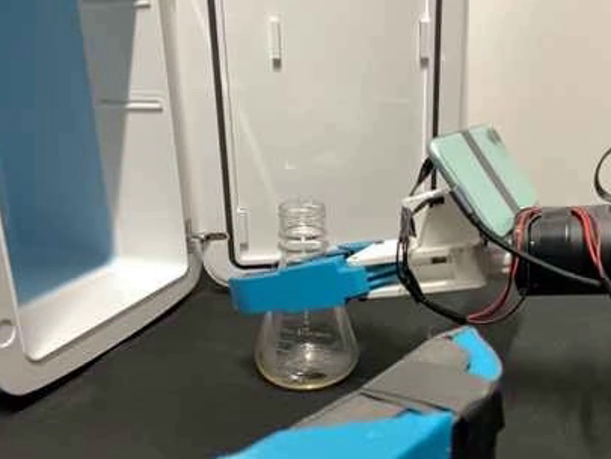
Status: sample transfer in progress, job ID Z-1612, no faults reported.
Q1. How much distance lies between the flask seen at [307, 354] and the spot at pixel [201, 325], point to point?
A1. It comes to 15.9 centimeters.

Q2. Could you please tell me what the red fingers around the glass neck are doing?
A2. The fingers are blue, and they're gripping it.

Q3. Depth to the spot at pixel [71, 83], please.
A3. Somewhere near 65.3 centimeters.

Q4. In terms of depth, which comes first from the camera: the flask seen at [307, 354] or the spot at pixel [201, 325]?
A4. It looks like the flask seen at [307, 354] is nearer.

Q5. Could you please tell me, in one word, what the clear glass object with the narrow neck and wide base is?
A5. Flask

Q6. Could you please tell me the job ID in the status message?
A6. It's Z-1612.

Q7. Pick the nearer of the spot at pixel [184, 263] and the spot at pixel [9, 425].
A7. the spot at pixel [9, 425]

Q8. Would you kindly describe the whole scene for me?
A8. A robotic gripper with blue fingers is holding a clear glass flask by its neck above or on a black surface. Behind it is a white, fridge-like box with its door open, and another blue and grey gripper part shows at the bottom of the photo. A pale green device with a dark stripe is mounted on the arm at the right.

